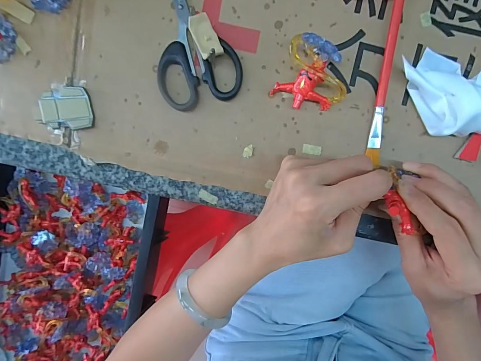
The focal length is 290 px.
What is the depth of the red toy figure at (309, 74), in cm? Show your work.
Opposite edges: (299, 34), (299, 109)
Real size ≈ 5.9 cm
Size in pixels = 109 - 34 = 75 px
Depth = focal length * real size / size in pixels = 290 * 5.9 / 75 = 22.8 cm
